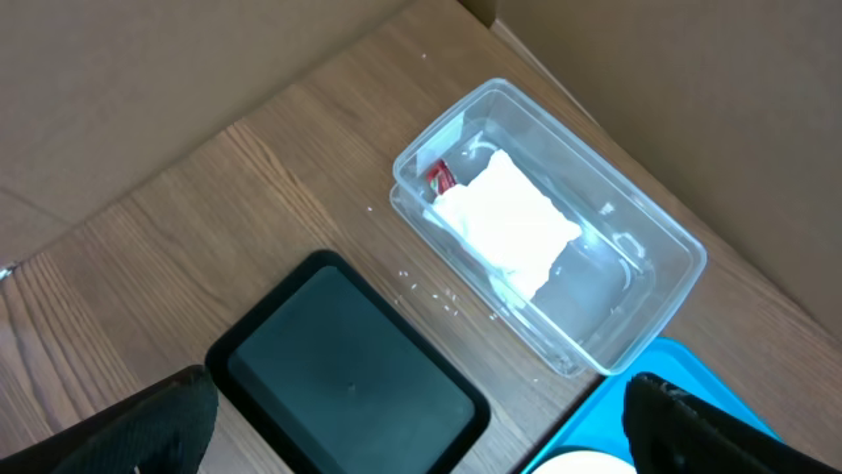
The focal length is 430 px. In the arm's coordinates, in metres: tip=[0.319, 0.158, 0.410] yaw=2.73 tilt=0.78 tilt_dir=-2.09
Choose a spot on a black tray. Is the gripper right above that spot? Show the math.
Black tray: at (351, 395)
Going straight down, the gripper lands at: (383, 381)
Offset right in the image ≈ -0.035 m
Offset up in the image ≈ -0.014 m
Image right, in the arm's axes = (cos(yaw), sin(yaw)) = (cos(2.73), sin(2.73)) = (-0.916, 0.400)
Image up, in the arm's axes = (-sin(yaw), cos(yaw)) = (-0.400, -0.916)
Move = offset right * image right + offset up * image up = -0.035 * (-0.916, 0.400) + (-0.014) * (-0.400, -0.916) = (0.038, -0.001) m
Goal = tip + move = (0.319, 0.158) + (0.038, -0.001) = (0.357, 0.157) m
Length of the move = sqrt(0.038^2 + (-0.001)^2) = 0.038 m
Lined up (within 0.02 m)? 0.038 >= 0.02, so no
